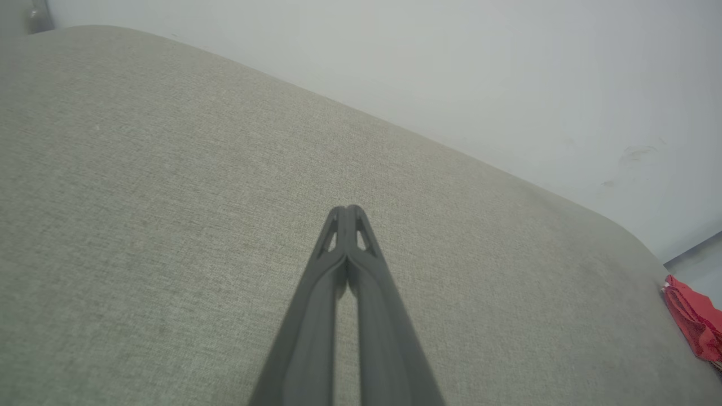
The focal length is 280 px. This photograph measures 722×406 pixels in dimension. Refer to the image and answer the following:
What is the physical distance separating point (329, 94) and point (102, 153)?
488 millimetres

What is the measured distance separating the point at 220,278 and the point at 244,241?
0.103ft

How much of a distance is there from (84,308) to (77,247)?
39mm

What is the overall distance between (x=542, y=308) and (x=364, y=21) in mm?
551

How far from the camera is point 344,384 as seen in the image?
0.16 metres

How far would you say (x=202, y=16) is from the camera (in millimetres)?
549

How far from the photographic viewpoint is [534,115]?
0.64 meters

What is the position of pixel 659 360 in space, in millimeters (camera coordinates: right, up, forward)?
(331, -187, 279)

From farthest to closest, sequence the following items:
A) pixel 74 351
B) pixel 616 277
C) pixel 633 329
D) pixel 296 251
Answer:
pixel 616 277 → pixel 633 329 → pixel 296 251 → pixel 74 351

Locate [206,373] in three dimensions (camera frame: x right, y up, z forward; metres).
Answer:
(-0.080, -0.095, 0.140)

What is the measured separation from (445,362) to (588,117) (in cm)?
70.8

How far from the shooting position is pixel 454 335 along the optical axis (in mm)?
210

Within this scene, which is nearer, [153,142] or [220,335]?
[220,335]

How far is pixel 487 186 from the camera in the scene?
0.41 metres

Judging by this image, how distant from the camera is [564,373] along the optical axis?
0.737ft

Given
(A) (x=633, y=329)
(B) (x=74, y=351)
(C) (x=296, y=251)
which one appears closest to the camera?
(B) (x=74, y=351)

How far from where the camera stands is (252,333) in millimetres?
160

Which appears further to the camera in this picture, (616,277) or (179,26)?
(179,26)

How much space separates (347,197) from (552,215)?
34.9cm

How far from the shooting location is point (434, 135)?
68.1 centimetres

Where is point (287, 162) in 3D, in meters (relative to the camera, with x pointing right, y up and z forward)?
(-0.071, 0.029, 0.272)

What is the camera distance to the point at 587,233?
0.43 meters

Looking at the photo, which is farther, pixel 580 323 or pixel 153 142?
pixel 580 323
